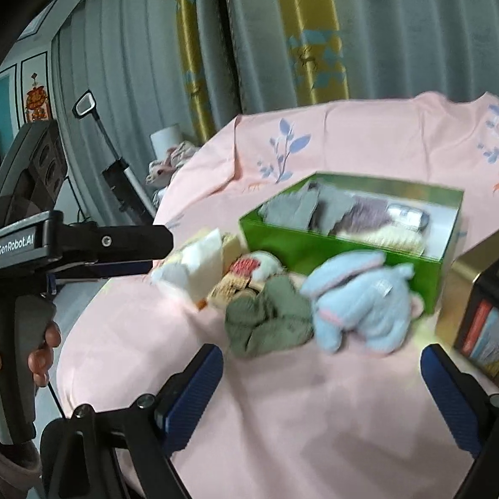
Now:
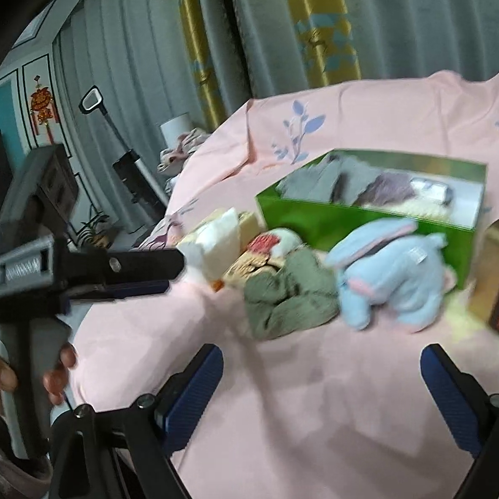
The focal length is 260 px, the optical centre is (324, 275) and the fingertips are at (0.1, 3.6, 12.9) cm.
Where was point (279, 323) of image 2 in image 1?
[257, 344]
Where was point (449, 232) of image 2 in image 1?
[417, 263]
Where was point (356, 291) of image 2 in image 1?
[326, 319]
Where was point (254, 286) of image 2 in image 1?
[235, 307]
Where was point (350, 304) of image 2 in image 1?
[322, 329]
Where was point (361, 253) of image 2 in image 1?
[333, 284]
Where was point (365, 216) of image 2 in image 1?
[340, 246]
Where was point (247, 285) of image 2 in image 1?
[228, 306]
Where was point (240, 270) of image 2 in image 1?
[222, 292]
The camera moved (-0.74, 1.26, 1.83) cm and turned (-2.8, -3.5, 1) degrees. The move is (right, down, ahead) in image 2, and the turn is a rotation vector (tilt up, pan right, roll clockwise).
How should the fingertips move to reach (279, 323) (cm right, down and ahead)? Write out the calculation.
In image 1: (257, 344)
Lens distortion: small
With the camera's turn undone = (257, 344) rotated by (2.8, 3.5, -1) degrees = (275, 331)
Disparity in y = 331 − 323 = 8 px, too small to triangulate
Depth by eye ≈ 22.5 cm
Right of the camera ≈ -4.0 cm
Down from the camera ≈ 4.3 cm
From the fingertips = (right, down, depth) − fingertips = (-4.0, 4.3, 22.5) − (0.1, 3.6, 12.9) = (-4.1, 0.7, 9.6) cm
If I closed now, would that point be between the fingertips? no
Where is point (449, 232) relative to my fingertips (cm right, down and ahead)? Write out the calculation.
In image 1: (417, 263)
Lens distortion: too large to triangulate
Depth by eye ≈ 19.7 cm
Right of the camera ≈ 10.4 cm
Down from the camera ≈ -3.6 cm
From the fingertips = (right, down, depth) − fingertips = (10.4, -3.6, 19.7) − (0.1, 3.6, 12.9) = (10.3, -7.2, 6.8) cm
If I closed now, would that point be between the fingertips? no
